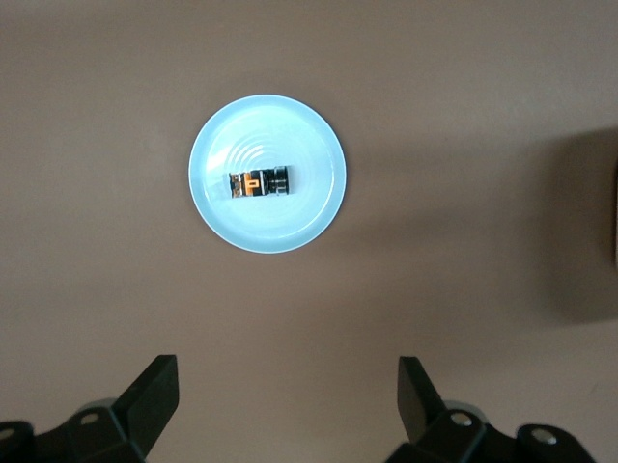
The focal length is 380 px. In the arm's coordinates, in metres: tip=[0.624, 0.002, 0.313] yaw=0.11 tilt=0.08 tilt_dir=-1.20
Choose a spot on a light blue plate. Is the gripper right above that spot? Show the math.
Light blue plate: at (263, 130)
Going straight down, the gripper lands at: (298, 244)
Gap right in the image ≈ -0.038 m
Gap up in the image ≈ 0.138 m
Image right, in the arm's axes = (cos(yaw), sin(yaw)) = (cos(0.11), sin(0.11)) = (0.994, 0.110)
Image up, in the arm's axes = (-sin(yaw), cos(yaw)) = (-0.110, 0.994)
Move = gap right * image right + gap up * image up = -0.038 * (0.994, 0.110) + 0.138 * (-0.110, 0.994) = (-0.053, 0.133) m
Goal = tip + move = (0.624, 0.002) + (-0.053, 0.133) = (0.571, 0.135) m
Distance to move = sqrt((-0.053)^2 + 0.133^2) = 0.143 m
Lined up (within 0.02 m)? 0.143 >= 0.02, so no
